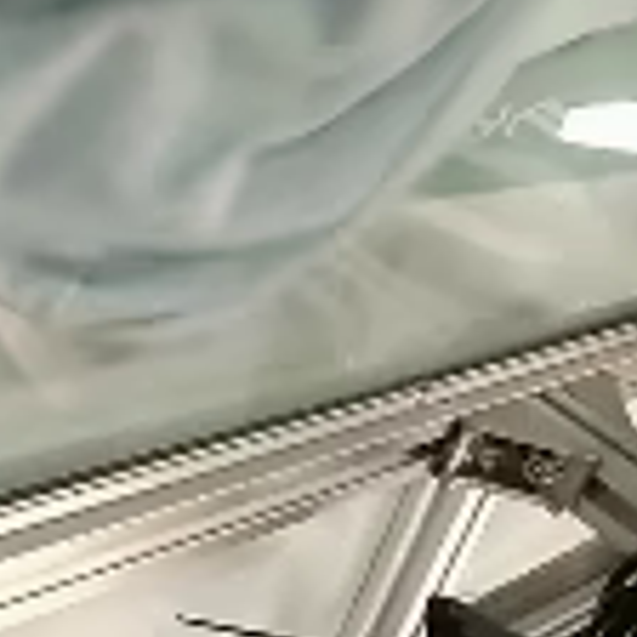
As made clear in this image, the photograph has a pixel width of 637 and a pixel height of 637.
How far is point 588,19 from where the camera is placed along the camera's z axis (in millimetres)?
327

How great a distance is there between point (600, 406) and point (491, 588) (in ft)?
0.40

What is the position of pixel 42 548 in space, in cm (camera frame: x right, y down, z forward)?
(-5.9, 4.9, 28.5)

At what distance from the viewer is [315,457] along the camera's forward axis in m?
0.34

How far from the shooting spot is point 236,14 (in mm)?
242

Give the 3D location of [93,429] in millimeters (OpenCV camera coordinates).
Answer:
(-46, 23, 279)

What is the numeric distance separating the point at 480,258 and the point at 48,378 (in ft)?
0.44

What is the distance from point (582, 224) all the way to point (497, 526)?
0.13 meters

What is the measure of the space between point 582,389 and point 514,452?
37 millimetres

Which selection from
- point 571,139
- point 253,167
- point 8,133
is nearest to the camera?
point 8,133

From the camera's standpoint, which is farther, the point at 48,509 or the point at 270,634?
the point at 270,634

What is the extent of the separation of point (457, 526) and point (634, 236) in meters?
0.11

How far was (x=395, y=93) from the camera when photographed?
0.29 metres

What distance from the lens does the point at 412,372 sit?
363mm

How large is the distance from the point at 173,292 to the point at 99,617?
0.342 feet

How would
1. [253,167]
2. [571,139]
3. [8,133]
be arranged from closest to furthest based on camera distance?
[8,133] → [253,167] → [571,139]

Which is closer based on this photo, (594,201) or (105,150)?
(105,150)

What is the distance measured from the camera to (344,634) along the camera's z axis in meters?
0.46

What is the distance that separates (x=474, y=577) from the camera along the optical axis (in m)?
0.49

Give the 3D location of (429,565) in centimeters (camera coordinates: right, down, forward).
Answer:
(3.7, 8.2, 45.2)

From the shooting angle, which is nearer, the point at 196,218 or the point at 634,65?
the point at 196,218

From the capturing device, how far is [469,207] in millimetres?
335

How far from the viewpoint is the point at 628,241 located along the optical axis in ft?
1.35
